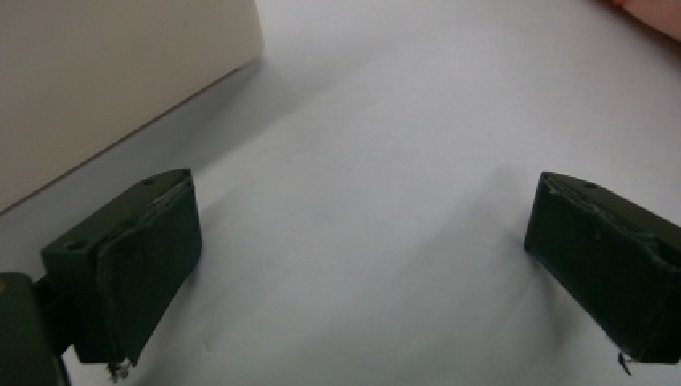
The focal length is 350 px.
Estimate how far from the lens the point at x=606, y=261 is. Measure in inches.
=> Roughly 2.6 in
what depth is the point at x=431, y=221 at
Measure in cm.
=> Roughly 10.0 cm
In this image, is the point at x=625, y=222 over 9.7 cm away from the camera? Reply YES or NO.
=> NO
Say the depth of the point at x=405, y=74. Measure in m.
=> Roughly 0.122 m
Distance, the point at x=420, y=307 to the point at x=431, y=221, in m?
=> Roughly 0.025 m
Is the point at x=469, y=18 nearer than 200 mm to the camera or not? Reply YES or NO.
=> YES
